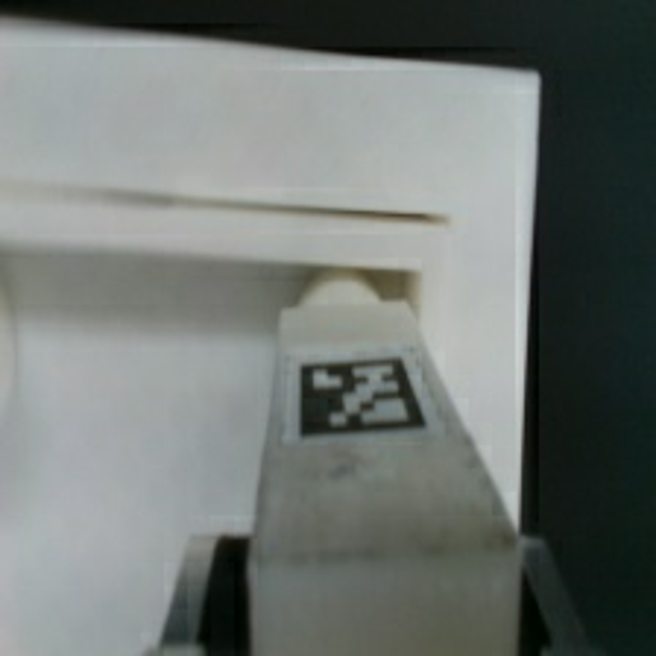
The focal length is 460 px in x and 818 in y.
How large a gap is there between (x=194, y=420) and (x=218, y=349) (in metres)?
0.014

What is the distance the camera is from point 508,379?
0.115 m

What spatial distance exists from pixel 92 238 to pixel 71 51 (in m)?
0.024

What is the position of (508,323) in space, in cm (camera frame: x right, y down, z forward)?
(4.3, 0.0, 11.4)

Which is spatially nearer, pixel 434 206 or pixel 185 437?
pixel 434 206

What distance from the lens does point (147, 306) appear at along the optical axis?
138 mm

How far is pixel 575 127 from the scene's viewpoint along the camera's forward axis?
13.9 centimetres

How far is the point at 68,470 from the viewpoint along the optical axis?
0.467 ft

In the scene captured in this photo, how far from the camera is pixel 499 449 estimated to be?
0.383 ft

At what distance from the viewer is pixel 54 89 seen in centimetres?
10.7

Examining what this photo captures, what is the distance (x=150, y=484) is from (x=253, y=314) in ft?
0.144

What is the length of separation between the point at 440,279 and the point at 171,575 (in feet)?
0.321

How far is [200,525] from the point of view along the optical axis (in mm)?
145

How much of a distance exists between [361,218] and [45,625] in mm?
125

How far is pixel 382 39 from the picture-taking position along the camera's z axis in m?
0.136

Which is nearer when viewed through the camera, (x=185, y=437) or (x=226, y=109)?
(x=226, y=109)

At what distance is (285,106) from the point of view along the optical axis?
0.108 meters

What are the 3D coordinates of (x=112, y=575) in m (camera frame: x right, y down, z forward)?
(-0.069, 0.045, 0.146)

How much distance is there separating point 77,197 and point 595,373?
0.491ft

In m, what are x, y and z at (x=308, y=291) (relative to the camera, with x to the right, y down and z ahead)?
(-0.007, -0.005, 0.131)
